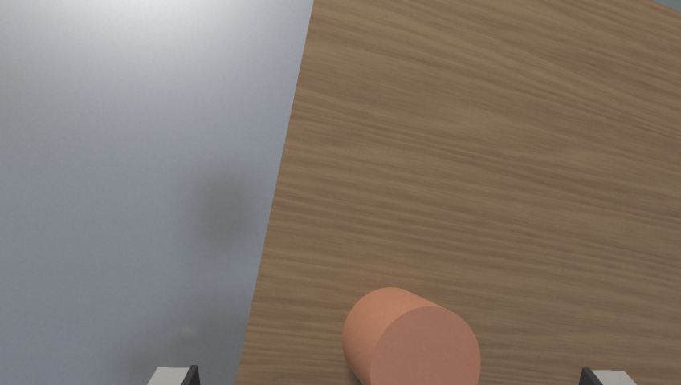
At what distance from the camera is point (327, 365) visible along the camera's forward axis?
10.6 centimetres

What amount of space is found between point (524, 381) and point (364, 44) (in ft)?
0.35

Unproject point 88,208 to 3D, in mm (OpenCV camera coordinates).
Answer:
(-57, 4, 94)

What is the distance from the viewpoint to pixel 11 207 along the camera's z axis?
0.295ft

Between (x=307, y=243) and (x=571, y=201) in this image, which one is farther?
(x=571, y=201)

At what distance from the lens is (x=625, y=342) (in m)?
0.13

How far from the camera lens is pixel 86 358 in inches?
3.64

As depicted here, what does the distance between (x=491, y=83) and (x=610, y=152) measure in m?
0.05

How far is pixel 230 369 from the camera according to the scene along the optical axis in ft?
0.33

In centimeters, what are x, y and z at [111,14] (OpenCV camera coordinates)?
(-5.4, -4.2, 9.7)

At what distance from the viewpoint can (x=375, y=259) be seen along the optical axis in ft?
0.36

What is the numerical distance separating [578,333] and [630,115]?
0.237 ft

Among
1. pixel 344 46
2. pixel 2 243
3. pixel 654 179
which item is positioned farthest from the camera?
pixel 654 179

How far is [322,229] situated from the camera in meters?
0.11

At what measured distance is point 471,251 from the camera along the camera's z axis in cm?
11.8

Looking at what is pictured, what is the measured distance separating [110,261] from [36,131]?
0.03m

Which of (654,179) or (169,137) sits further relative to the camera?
(654,179)

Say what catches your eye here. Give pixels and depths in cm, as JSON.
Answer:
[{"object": "cylinder", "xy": [409, 342], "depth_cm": 8.8}]
